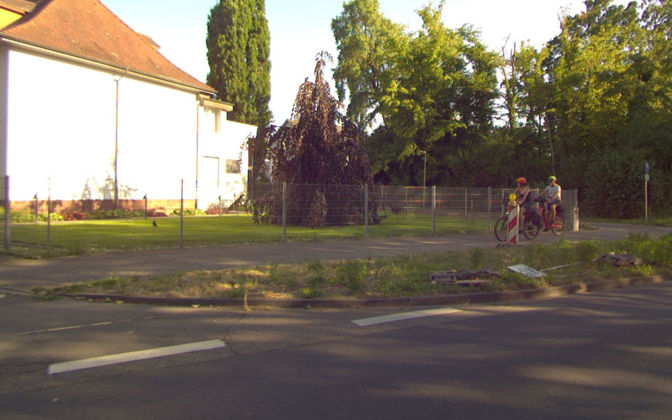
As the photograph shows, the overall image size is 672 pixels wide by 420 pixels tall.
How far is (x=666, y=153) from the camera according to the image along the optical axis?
1187 inches

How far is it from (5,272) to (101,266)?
1.38 metres

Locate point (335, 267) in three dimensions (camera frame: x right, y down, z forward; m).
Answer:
(0.00, 0.85, 7.26)

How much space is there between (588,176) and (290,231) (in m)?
22.1

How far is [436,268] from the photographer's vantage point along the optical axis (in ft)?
23.7

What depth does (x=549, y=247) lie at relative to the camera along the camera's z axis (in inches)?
380

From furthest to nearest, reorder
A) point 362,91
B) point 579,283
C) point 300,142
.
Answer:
point 362,91 → point 300,142 → point 579,283

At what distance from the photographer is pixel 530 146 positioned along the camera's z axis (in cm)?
3724

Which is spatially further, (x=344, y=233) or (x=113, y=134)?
(x=113, y=134)

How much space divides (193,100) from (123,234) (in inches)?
677

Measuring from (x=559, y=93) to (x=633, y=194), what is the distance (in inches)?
387

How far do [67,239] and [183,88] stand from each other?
57.5 ft

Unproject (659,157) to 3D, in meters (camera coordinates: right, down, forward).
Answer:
(21.35, -3.33, 29.98)

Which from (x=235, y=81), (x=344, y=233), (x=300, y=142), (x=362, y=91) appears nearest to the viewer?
(x=344, y=233)

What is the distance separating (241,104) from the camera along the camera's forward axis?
140 feet

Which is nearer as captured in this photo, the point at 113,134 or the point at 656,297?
the point at 656,297

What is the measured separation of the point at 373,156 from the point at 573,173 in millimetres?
16962

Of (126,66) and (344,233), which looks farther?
(126,66)

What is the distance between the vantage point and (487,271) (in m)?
7.41

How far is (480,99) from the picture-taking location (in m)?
38.1

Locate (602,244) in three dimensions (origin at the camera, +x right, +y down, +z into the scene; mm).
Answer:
(6027, 742, 10408)

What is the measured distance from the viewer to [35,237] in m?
11.6

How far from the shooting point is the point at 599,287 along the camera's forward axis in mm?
7286
